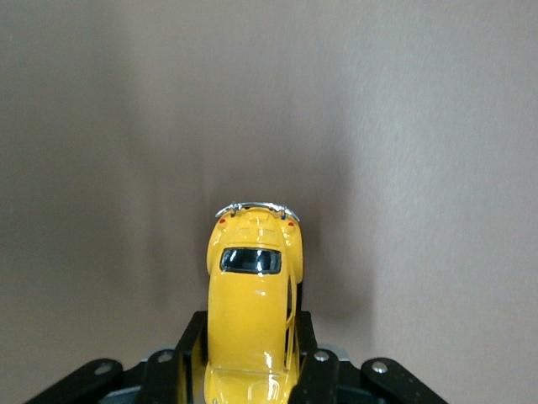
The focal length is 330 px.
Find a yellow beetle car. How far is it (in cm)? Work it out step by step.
Pixel: (255, 250)
Endpoints: (208, 302), (297, 304)
Size in pixels = √((297 - 208)² + (304 - 302)²) = 89 px
Real size ≈ 3.9 cm
Distance from the camera = focal length · real size / size in pixels = 330 · 3.9 / 89 = 14.5 cm
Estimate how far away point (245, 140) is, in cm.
16.1
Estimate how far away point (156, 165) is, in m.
0.17
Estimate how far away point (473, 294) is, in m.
0.15
